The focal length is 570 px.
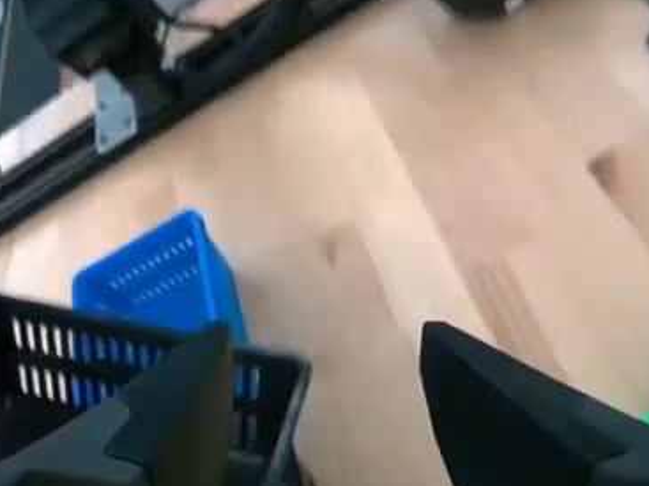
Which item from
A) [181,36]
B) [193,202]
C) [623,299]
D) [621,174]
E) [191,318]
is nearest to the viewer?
[623,299]

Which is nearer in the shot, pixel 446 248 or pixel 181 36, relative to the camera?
pixel 446 248

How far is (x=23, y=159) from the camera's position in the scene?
0.614 meters

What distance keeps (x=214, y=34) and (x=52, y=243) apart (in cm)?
26.3

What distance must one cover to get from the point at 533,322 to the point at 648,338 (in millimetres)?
53

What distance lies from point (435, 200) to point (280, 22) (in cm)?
23.7

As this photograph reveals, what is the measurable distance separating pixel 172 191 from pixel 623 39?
360 millimetres

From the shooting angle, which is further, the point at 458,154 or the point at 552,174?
the point at 458,154

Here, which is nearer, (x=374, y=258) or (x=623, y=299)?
(x=623, y=299)

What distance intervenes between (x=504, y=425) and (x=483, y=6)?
41.2 cm

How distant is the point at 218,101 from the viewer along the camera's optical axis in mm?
541

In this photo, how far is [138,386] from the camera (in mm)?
76

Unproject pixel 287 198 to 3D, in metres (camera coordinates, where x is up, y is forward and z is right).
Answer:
(0.034, 0.444, -0.030)

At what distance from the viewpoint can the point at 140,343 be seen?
23.1 centimetres

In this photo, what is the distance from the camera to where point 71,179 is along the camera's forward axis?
1.867 ft

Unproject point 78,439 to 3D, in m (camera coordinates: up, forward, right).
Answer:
(-0.022, 0.062, -0.028)

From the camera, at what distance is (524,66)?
40.9cm

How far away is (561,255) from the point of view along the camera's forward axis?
1.095ft

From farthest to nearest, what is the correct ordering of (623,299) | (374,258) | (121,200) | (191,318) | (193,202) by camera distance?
(121,200) > (193,202) > (191,318) > (374,258) > (623,299)

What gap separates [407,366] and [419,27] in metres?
0.282

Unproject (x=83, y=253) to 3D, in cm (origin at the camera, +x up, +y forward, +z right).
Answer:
(-1.0, 52.0, -22.6)

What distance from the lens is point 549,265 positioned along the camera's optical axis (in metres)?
0.334

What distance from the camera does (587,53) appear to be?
15.43 inches
